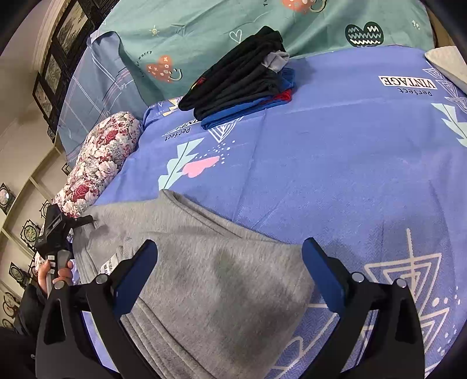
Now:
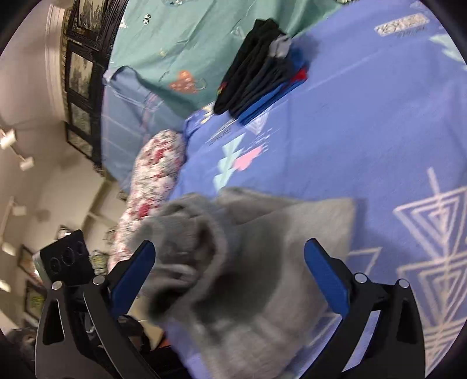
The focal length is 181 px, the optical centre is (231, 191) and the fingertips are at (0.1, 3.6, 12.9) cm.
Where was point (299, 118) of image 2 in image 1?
[271, 138]
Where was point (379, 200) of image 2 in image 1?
[347, 251]
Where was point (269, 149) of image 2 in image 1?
[227, 162]
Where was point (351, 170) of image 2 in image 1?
[321, 211]
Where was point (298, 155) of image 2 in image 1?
[261, 177]
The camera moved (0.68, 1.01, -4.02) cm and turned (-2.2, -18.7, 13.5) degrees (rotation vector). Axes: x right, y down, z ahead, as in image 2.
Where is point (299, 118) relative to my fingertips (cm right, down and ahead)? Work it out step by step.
Match in image 1: (271, 138)
Lens distortion: too large to triangulate
Estimated depth ≈ 28.9 cm
Right of the camera ≈ 12.3 cm
Down from the camera ≈ -13.0 cm
Offset = (right, down, depth) - fingertips = (12.3, -13.0, 28.9) - (0.1, 3.6, 12.9) = (12.2, -16.6, 16.0) cm
If I closed now, would that point be between the fingertips? no
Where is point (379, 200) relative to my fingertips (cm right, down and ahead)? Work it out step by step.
Match in image 1: (347, 251)
Lens distortion: too large to triangulate
Estimated depth ≈ 12.9 cm
Right of the camera ≈ 14.2 cm
Down from the camera ≈ 0.9 cm
Offset = (right, down, depth) - fingertips = (14.2, 0.9, 12.9) - (0.1, 3.6, 12.9) = (14.1, -2.7, 0.0) cm
If I closed now, would that point be between the fingertips? no
